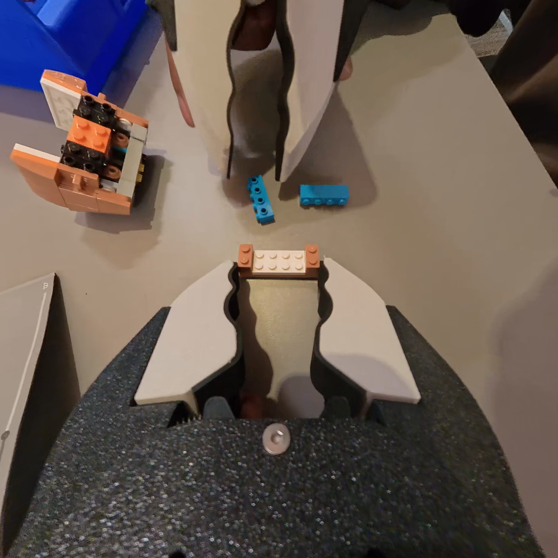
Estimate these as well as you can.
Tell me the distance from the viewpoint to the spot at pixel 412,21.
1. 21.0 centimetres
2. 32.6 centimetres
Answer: 1
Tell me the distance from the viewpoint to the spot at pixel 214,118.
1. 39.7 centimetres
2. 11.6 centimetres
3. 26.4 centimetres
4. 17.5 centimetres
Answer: 2
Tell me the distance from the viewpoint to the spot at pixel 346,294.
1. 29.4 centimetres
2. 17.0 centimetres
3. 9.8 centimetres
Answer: 3
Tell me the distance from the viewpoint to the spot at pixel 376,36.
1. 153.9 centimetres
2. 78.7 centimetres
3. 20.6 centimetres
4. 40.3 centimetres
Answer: 3
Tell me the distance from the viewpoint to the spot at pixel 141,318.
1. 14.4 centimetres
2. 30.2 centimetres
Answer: 1
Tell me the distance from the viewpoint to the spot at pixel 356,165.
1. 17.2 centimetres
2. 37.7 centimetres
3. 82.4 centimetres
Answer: 1
